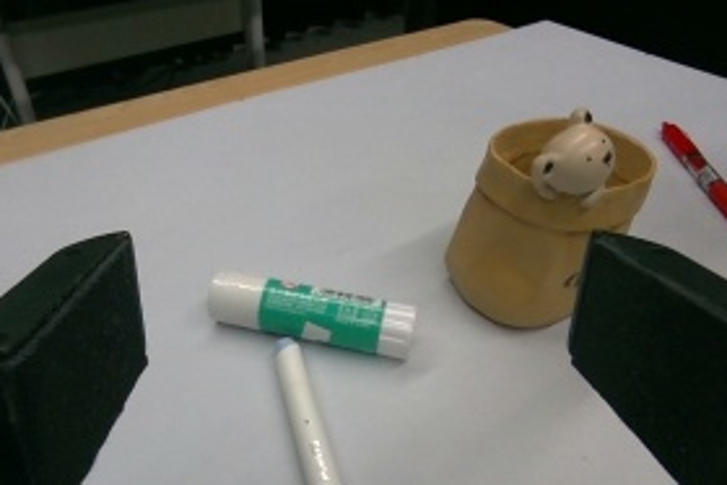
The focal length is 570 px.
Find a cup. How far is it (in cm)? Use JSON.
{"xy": [533, 237], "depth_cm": 24.5}
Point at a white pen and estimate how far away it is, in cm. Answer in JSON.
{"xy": [325, 475], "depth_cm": 21.1}
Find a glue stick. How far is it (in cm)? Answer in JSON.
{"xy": [310, 315], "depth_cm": 25.7}
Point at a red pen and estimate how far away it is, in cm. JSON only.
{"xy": [712, 180], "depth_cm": 36.8}
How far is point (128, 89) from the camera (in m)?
2.03
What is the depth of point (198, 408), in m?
0.24
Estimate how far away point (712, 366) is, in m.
0.08
